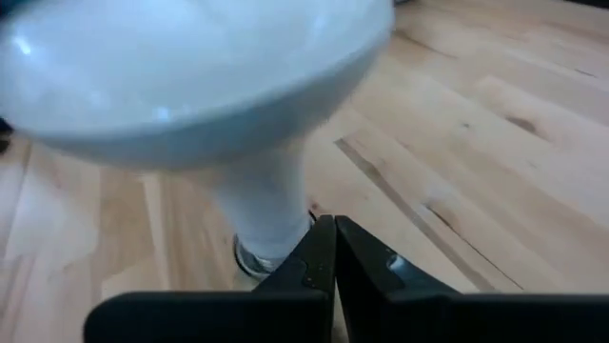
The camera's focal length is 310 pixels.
1. At what distance from the camera does the spot at (385,58) appear? A rough figure will do.
15 inches.
2. Quick one: depth of the spot at (381,84)? A rough figure will do.
13 inches.
3. please estimate depth for the spot at (161,202)
A rough figure will do.
11 inches.
4. Who is nearer to the camera, the spot at (549,70) or the spot at (528,286)?
The spot at (528,286).
5. depth from camera for the spot at (582,287)
A rough figure will do.
7 inches.
6. What's the range from the camera to the spot at (26,153)? A rough figure will do.
15 inches.
7. Estimate the true distance between the spot at (549,70) and the spot at (528,286). A rough figure will do.
9 inches.
